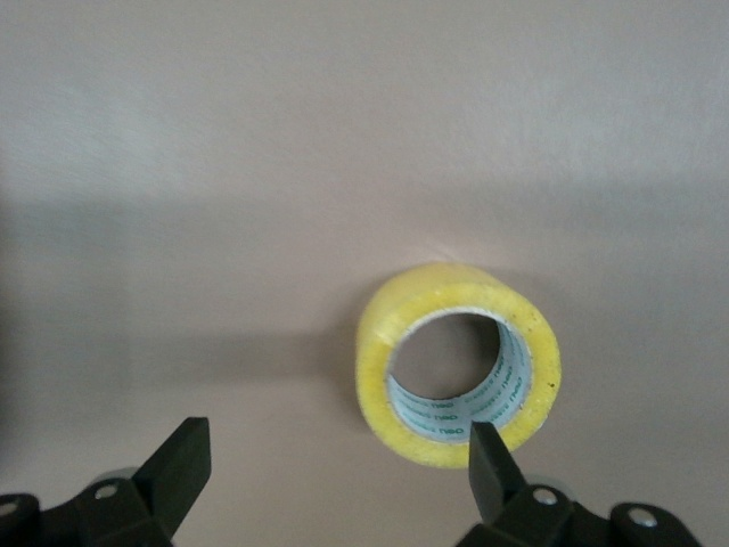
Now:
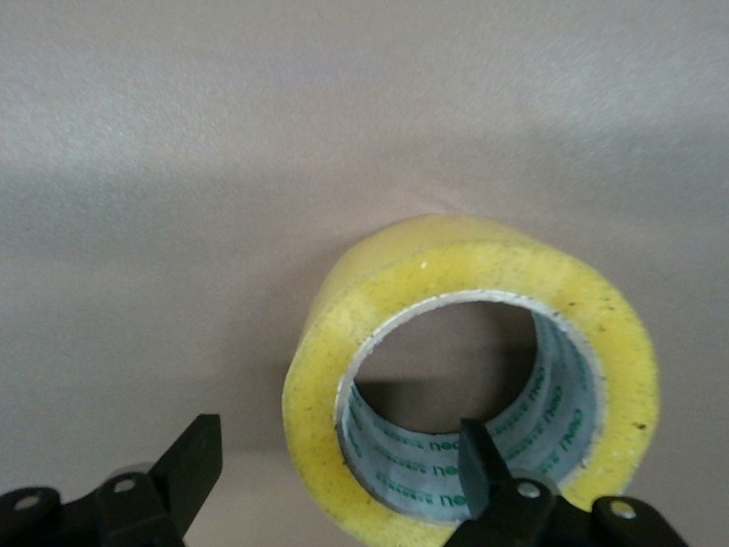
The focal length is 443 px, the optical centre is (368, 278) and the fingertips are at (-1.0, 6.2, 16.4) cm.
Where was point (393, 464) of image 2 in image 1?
[411, 411]
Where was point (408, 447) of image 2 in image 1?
[419, 405]
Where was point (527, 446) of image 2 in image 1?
[492, 402]
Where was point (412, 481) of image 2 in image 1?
[423, 420]
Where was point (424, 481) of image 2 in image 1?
[429, 421]
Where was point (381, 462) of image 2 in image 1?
[405, 408]
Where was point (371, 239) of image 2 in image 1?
[402, 276]
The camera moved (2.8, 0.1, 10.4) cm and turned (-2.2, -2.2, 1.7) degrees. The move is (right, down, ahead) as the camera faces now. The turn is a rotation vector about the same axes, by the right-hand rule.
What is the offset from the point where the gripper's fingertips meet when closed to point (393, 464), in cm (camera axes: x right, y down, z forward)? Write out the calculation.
Same point in image 1: (411, 411)
Lens distortion: small
With the camera's turn undone = (411, 411) rotated by (2.2, 2.2, -1.7) degrees = (431, 392)
Parallax in y = 392 − 464 = -72 px
Pixels from centre = 392 − 278 = 114 px
Depth = (focal length × move down − pixels from centre × move ahead) / parallax = (443 × 0.1 − 114 × 10.4) / (-72) = (44.3 − 1185.6) / (-72) = -1141.3 / (-72) = 15.9 cm
Right of the camera = (x − centre x) × depth / focal length = (393 − 368) × 15.9 / 443 = 0.9 cm
Down from the camera = (y − centre y) × depth / focal length = (464 − 278) × 15.9 / 443 = 6.7 cm
Offset = (right, down, depth) − fingertips = (0.9, 6.7, 15.9) − (-1.0, 6.2, 16.4) = (1.9, 0.5, -0.5) cm
Between the fingers? yes
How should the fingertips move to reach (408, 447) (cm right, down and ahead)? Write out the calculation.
Same point in image 1: (419, 405)
Lens distortion: small
With the camera's turn undone = (419, 405) rotated by (2.2, 2.2, -1.7) degrees = (439, 386)
Parallax in y = 386 − 447 = -61 px
Pixels from centre = 386 − 278 = 108 px
Depth = (focal length × move down − pixels from centre × move ahead) / parallax = (443 × 0.1 − 108 × 10.4) / (-61) = (44.3 − 1123.2) / (-61) = -1078.9 / (-61) = 17.7 cm
Right of the camera = (x − centre x) × depth / focal length = (408 − 368) × 17.7 / 443 = 1.6 cm
Down from the camera = (y − centre y) × depth / focal length = (447 − 278) × 17.7 / 443 = 6.8 cm
Offset = (right, down, depth) − fingertips = (1.6, 6.8, 17.7) − (-1.0, 6.2, 16.4) = (2.6, 0.6, 1.3) cm
Between the fingers? maybe
